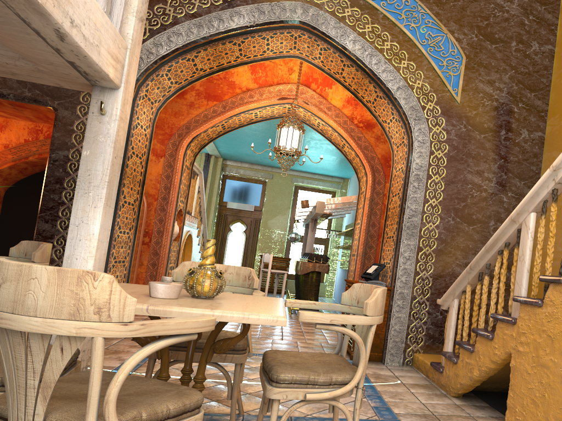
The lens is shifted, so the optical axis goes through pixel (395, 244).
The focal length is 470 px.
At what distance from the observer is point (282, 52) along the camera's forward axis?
701 centimetres

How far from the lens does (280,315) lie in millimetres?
2283

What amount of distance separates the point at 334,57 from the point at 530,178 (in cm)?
340

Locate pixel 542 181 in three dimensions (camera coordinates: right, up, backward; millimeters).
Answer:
(1204, 512, -3809)

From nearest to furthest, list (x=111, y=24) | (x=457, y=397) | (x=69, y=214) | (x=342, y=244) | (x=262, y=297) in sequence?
(x=262, y=297), (x=111, y=24), (x=457, y=397), (x=69, y=214), (x=342, y=244)

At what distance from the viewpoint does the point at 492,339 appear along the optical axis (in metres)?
4.30

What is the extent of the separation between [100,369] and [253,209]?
15.7m

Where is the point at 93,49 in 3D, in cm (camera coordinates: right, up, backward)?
(-206, 132, -317)

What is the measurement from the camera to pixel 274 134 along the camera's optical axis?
40.0ft

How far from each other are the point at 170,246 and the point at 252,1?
16.0ft

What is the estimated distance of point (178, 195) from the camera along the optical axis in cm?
889

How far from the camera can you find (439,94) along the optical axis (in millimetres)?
6674

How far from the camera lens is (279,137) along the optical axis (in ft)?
27.0

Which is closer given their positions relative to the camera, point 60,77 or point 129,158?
point 60,77

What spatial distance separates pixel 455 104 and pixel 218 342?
17.1ft

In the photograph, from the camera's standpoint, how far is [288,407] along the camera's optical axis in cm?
406

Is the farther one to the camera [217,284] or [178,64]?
[178,64]

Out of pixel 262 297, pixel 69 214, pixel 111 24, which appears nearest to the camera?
pixel 262 297

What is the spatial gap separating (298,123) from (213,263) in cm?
640

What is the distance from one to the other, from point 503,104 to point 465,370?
13.3 feet

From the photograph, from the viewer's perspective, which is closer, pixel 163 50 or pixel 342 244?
pixel 163 50

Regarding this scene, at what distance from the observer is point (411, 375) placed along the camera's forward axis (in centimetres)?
584

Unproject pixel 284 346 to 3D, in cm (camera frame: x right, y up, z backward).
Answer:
(-157, -149, -682)
